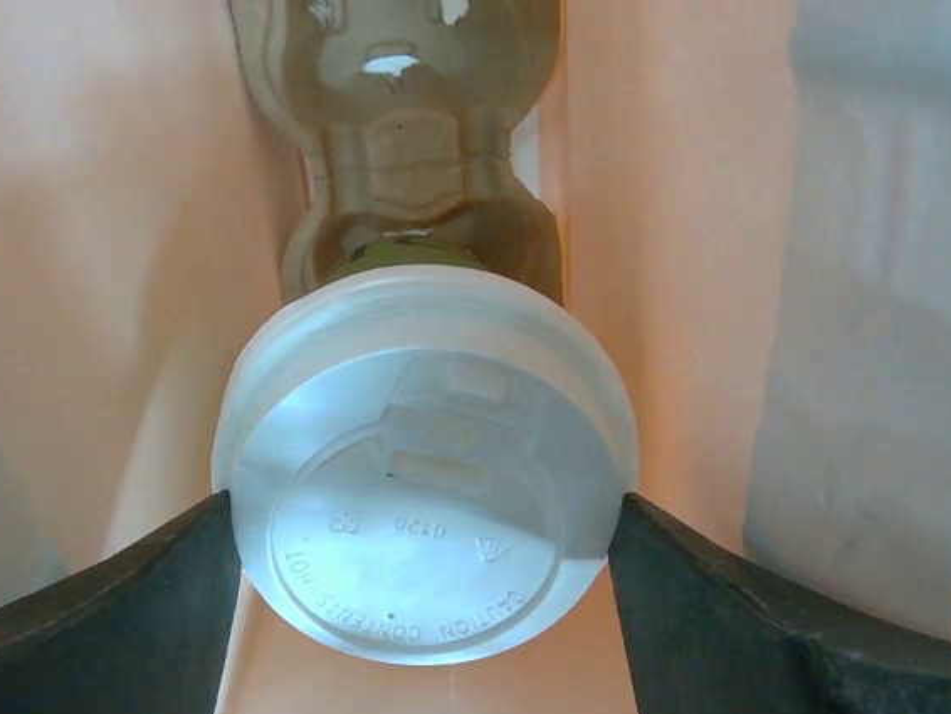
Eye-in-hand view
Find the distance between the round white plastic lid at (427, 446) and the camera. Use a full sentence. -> The distance between the lens and the round white plastic lid at (427, 446) is 5.0 in.
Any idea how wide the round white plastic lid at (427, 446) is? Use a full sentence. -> Measured across, the round white plastic lid at (427, 446) comes to 3.1 in.
